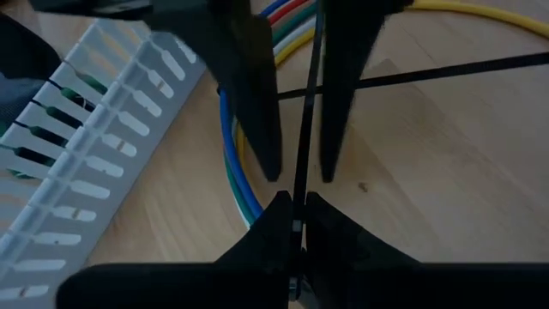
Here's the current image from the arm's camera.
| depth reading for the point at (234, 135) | 165 mm |
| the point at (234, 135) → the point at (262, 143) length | 61 mm |
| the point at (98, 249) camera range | 164 mm |
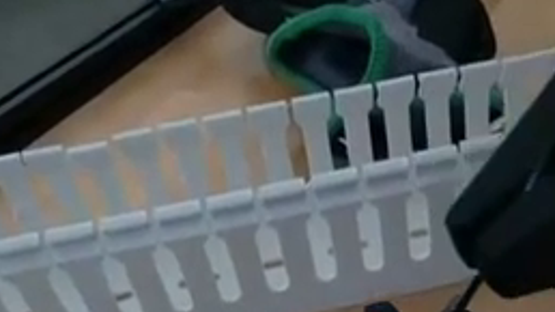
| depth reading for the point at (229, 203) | 186 mm |
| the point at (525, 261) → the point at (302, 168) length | 175 mm |
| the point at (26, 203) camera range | 240 mm |
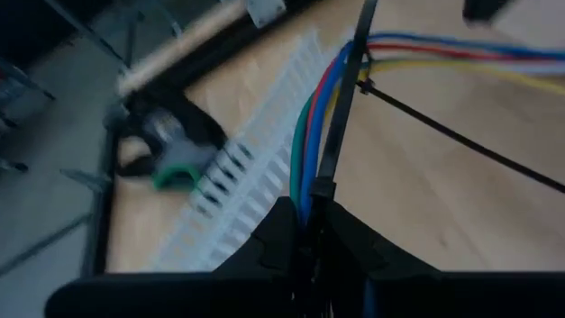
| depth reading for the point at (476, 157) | 213 mm |
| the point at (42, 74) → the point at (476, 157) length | 4702 mm |
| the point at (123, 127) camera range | 421 mm |
